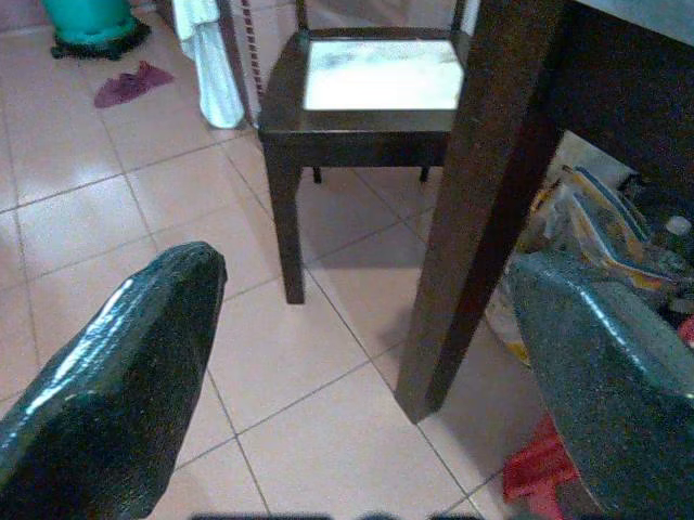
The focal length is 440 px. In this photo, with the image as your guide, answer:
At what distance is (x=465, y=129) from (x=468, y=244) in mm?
106

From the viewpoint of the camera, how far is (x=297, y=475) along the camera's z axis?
715 millimetres

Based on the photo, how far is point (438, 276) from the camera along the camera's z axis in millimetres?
476

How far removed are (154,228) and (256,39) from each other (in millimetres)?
496

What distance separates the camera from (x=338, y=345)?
86.4 centimetres

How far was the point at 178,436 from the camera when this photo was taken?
78 millimetres

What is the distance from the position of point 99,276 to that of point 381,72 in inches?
28.91

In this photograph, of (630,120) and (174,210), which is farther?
(174,210)

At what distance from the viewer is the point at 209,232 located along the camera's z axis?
1047 mm

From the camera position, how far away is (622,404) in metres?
0.064

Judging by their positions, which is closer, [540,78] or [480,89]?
[540,78]

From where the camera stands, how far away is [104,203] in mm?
1114

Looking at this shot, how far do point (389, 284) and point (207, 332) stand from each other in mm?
870

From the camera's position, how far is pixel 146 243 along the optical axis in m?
1.025

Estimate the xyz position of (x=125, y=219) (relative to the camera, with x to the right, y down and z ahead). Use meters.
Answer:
(-0.550, -0.085, 1.077)

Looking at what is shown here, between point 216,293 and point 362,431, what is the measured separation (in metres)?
0.729

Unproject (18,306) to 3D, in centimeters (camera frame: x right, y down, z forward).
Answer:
(-69.1, 10.8, 91.7)

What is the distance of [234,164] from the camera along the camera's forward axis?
1209mm

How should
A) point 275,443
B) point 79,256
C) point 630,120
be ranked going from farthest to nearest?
point 79,256, point 275,443, point 630,120

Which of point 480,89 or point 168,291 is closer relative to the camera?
point 168,291

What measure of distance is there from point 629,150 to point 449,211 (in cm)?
17.7

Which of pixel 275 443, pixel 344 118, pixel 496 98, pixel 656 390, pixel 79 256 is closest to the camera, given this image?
pixel 656 390

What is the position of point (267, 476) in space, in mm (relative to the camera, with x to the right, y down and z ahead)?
(-134, 361, 714)
